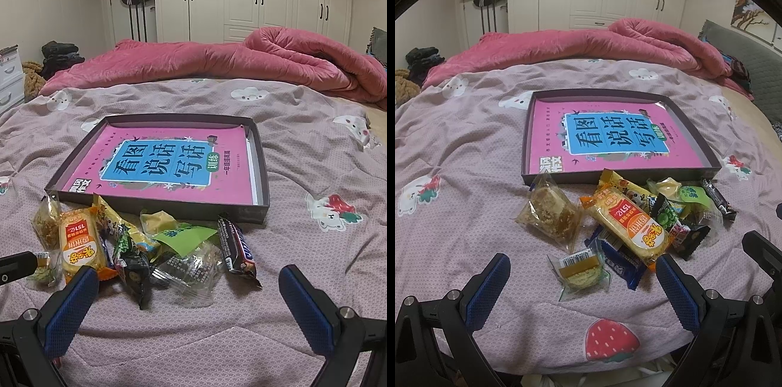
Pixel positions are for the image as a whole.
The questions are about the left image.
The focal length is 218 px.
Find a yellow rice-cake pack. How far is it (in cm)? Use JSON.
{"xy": [79, 247], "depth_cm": 18.7}
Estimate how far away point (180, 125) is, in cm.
40.7
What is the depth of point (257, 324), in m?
0.17
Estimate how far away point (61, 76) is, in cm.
67.8
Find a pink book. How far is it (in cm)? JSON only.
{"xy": [171, 165], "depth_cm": 32.7}
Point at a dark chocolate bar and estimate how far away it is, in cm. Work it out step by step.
Pixel: (237, 247)
Edges: (223, 258), (249, 249)
Apparent size = √((249 - 223)² + (258 - 249)²) = 28 px
Actual size ≈ 2.6 cm
Distance = focal length × actual size / apparent size = 218 × 2.6 / 28 = 20.2 cm
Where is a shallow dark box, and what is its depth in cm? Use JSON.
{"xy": [157, 209], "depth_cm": 25.1}
